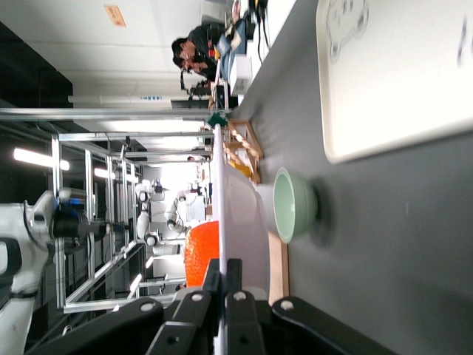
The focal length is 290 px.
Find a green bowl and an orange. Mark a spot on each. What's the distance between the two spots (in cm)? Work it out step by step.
Green bowl: pixel (293, 192), depth: about 48.4 cm
Orange: pixel (201, 249), depth: about 20.8 cm
Offset in the image plane: about 12.2 cm
Depth offset = 48.4 - 20.8 = 27.6 cm
Straight-line distance = sqrt(offset in the image plane^2 + depth offset^2) = sqrt(12.2^2 + 27.6^2) = 30.2 cm
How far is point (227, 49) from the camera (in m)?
1.225
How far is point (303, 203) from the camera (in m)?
0.483
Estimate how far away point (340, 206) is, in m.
0.438
